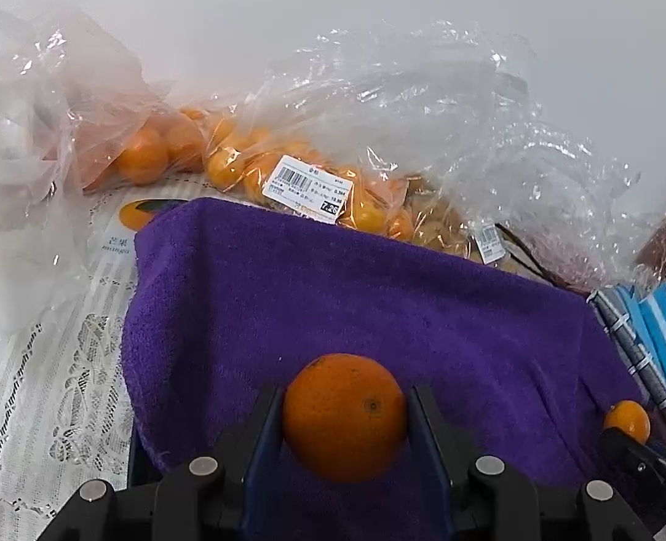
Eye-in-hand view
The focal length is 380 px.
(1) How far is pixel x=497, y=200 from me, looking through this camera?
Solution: About 13.2 in.
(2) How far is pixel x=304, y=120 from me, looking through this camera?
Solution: About 11.4 in.
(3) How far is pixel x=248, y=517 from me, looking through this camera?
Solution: About 2.5 in.
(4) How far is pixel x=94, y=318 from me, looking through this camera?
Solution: About 6.1 in.
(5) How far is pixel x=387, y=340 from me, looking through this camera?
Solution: About 8.2 in.
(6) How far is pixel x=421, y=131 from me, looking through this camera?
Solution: About 12.5 in.
